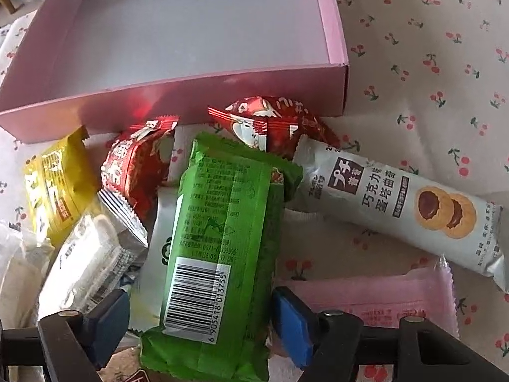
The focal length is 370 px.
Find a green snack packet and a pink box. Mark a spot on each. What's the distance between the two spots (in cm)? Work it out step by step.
Green snack packet: pixel (234, 192), depth ≈ 13.1 cm
Pink box: pixel (181, 25), depth ≈ 28.6 cm
Difference across the image ≈ 14.9 cm
Depth difference = 28.6 - 13.1 = 15.5 cm
Total distance = √(difference across the image² + depth difference²) = √(14.9² + 15.5²) = 21.5 cm
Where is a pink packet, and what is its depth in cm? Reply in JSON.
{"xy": [425, 290], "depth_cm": 15.0}
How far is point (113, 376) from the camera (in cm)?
17.1
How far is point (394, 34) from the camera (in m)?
0.23
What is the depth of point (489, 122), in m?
0.18
